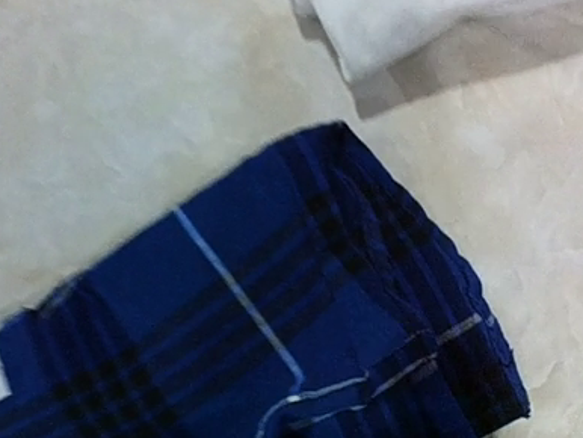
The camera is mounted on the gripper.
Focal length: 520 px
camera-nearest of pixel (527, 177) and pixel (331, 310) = Pixel (331, 310).
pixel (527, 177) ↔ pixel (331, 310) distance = 10.8cm.
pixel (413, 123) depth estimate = 22.0cm.
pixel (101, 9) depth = 24.6cm.
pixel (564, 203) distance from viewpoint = 20.7cm.
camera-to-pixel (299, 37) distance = 23.3cm.
